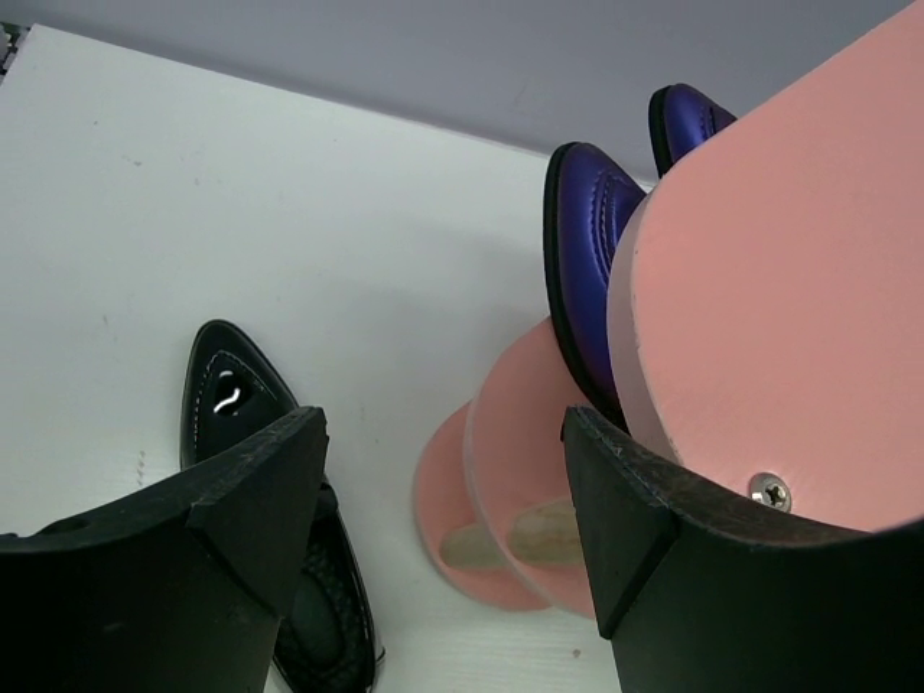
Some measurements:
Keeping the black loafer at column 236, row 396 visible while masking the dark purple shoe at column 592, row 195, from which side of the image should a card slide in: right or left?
right
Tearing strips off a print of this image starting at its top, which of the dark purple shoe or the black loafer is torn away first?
the dark purple shoe
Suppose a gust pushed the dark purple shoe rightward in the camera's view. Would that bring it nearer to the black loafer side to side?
no
